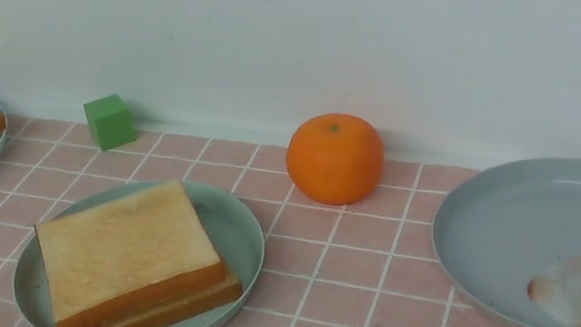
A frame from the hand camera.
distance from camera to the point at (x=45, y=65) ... 803 mm
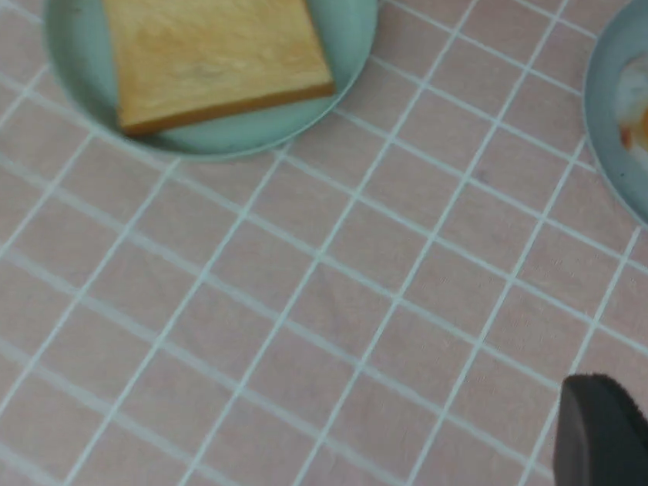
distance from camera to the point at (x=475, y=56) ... 426 mm
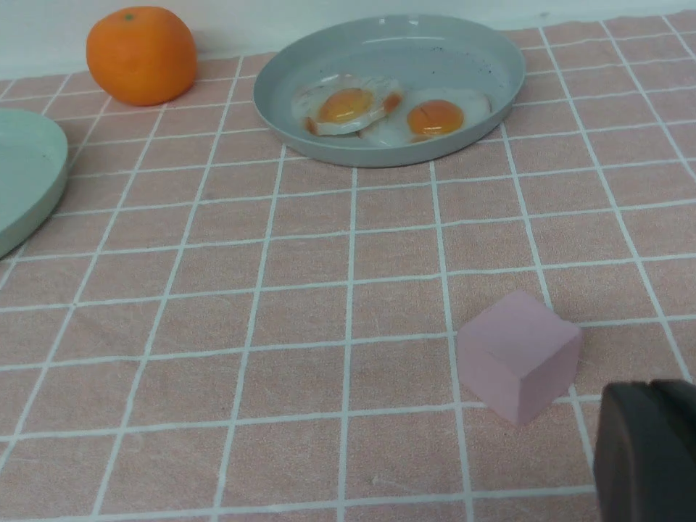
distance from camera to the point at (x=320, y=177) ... 413 mm
